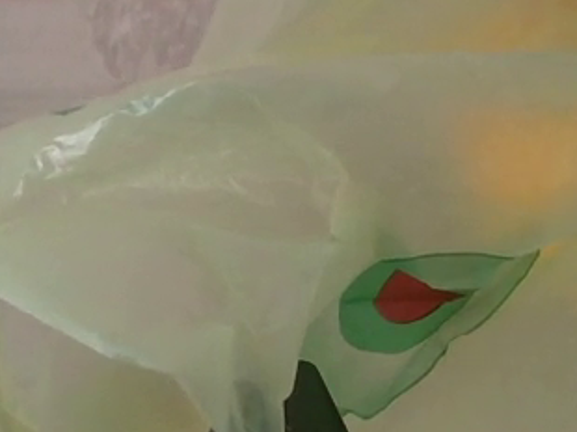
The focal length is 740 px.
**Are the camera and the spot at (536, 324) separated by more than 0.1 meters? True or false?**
true

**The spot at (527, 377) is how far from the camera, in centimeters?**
23.3 centimeters

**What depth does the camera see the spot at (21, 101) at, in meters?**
0.653 meters

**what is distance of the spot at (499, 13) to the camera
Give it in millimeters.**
236 millimeters

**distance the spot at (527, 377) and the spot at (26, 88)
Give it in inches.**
21.1 inches

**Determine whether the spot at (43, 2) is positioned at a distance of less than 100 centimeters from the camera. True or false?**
true

